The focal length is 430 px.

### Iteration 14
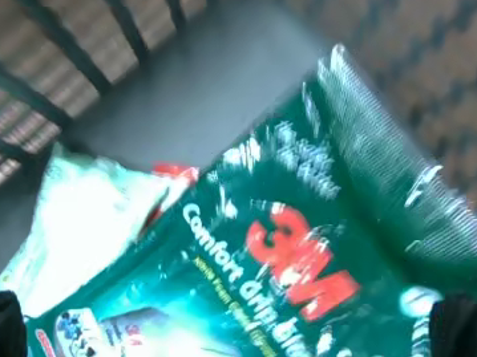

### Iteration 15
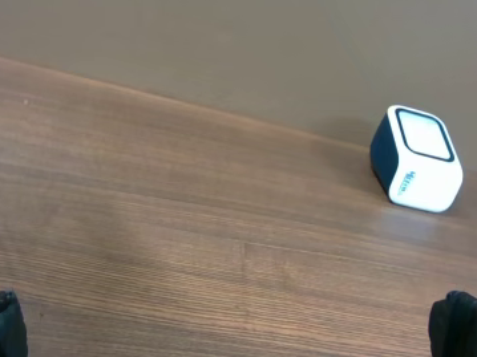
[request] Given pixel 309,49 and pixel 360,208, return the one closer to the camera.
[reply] pixel 360,208
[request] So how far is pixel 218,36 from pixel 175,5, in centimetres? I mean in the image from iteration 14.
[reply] 4
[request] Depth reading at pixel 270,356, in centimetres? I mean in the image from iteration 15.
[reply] 30
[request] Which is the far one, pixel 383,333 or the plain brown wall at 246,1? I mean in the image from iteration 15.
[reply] plain brown wall at 246,1
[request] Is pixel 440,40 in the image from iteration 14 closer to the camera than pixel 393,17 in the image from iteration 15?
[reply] Yep.
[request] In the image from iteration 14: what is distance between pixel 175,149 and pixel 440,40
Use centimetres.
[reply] 18
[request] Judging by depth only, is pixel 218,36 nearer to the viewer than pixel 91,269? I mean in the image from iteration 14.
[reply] Nope.
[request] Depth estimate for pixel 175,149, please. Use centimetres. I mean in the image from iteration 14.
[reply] 31
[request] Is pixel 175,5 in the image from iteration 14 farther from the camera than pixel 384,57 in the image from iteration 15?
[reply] Nope.
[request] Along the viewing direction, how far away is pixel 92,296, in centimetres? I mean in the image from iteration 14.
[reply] 26
